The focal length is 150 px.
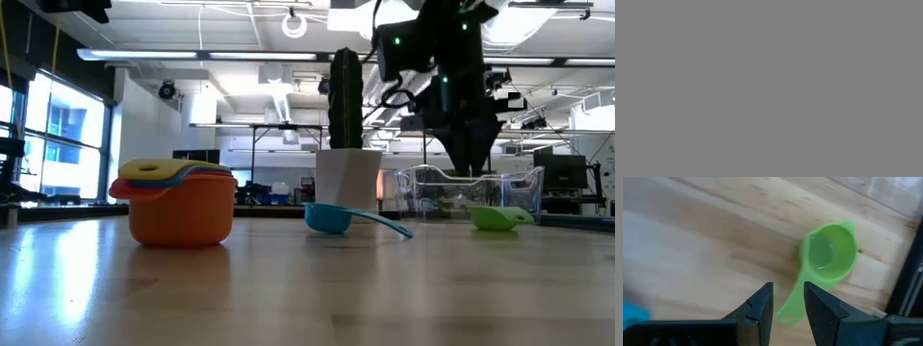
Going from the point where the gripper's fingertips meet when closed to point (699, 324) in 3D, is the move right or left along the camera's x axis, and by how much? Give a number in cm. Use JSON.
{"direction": "left", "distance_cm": 2.8}

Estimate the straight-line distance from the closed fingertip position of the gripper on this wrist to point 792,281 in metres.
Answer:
0.09

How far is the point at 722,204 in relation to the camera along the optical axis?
0.17m

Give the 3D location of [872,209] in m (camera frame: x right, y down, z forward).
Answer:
(0.135, -0.074, 0.212)

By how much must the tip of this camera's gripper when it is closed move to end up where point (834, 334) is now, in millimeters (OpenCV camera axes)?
(14, 12, -46)

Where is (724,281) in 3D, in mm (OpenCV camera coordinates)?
(-61, 23, 178)

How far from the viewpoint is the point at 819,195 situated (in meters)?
0.19

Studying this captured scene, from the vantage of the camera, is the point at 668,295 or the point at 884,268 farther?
the point at 884,268

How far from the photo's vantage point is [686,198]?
15.6 cm

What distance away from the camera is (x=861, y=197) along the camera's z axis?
0.20 meters

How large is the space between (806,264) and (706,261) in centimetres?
11.2

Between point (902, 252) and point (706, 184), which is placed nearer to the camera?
point (706, 184)

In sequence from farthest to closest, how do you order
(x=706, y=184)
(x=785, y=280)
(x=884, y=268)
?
1. (x=884, y=268)
2. (x=785, y=280)
3. (x=706, y=184)

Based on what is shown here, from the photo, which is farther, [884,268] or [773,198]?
[884,268]

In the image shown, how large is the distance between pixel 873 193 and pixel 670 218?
0.26m

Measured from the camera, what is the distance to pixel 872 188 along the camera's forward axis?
0.673 ft

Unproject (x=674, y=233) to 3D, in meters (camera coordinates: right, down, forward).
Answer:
(-0.106, -0.030, 0.158)

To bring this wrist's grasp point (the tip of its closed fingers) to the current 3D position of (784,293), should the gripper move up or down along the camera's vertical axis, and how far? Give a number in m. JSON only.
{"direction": "down", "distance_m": 0.022}

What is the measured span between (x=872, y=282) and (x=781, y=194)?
188 millimetres

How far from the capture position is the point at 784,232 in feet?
0.61

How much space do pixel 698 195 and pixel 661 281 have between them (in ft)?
0.33

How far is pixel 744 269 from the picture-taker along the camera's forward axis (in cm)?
18.2

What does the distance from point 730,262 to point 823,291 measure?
12.1 centimetres

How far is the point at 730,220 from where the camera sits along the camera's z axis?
169 millimetres

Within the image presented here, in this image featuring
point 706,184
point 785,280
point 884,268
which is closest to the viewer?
point 706,184

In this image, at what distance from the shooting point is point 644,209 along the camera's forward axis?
14.9 centimetres

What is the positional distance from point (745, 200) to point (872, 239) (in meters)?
0.19
